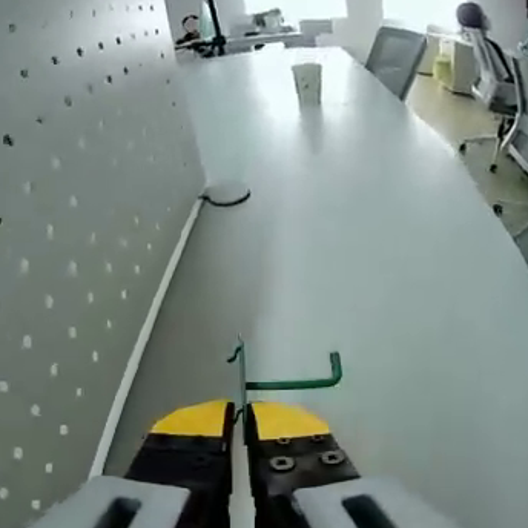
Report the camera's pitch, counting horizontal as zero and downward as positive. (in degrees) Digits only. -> 43
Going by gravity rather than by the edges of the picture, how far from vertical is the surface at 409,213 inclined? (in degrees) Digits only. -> 90
